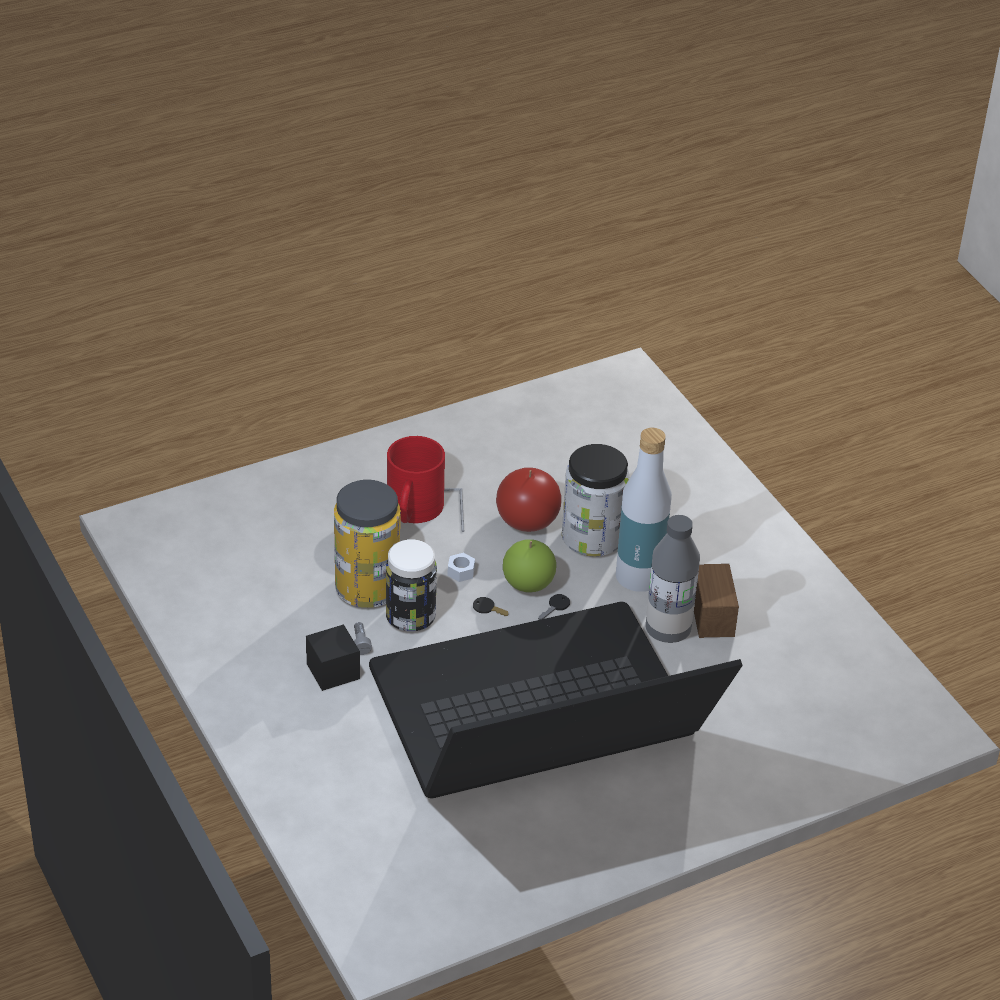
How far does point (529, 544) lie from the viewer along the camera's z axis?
2.946m

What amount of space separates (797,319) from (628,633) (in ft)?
5.504

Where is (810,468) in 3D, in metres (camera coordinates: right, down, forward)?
(0.541, -0.055, 4.133)

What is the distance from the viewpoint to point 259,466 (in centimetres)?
313.4

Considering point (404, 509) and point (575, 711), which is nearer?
point (575, 711)

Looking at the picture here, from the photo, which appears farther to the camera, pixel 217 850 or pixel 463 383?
pixel 463 383

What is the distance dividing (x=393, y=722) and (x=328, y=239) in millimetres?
1973

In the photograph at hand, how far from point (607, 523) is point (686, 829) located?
1.505 feet

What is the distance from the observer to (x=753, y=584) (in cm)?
299.6

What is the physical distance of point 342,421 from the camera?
418.6cm

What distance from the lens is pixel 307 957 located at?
330.9cm

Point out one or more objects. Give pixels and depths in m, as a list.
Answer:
- bolt [362, 639]: 2.867 m
- bottle [643, 513]: 2.892 m

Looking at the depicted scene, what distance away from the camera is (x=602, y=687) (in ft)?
9.297

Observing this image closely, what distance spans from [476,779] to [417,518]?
1.542ft

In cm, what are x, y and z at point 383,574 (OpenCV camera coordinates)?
(-14.3, 9.1, 290.3)

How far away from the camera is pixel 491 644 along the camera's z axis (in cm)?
288.3

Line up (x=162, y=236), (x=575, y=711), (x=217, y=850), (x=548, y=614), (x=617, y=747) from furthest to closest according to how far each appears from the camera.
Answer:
(x=162, y=236)
(x=217, y=850)
(x=548, y=614)
(x=617, y=747)
(x=575, y=711)

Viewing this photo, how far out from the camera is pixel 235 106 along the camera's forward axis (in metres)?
4.942
